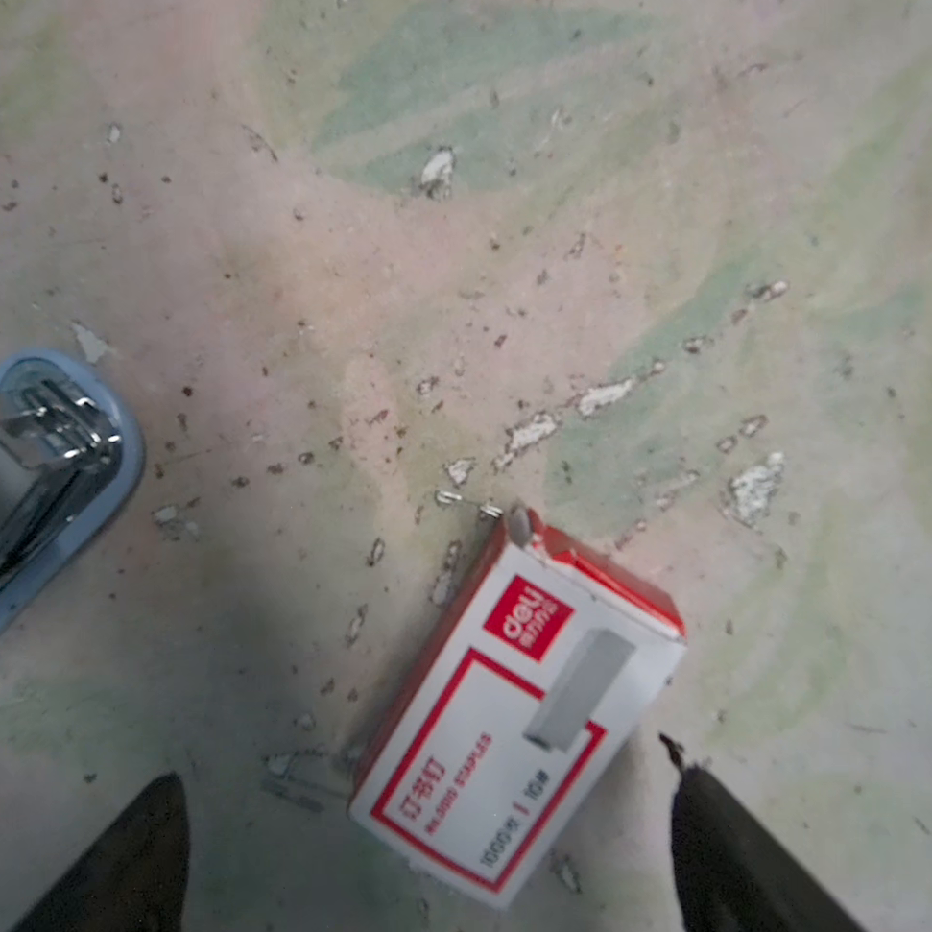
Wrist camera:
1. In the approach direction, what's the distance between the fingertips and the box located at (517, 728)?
0.7 centimeters
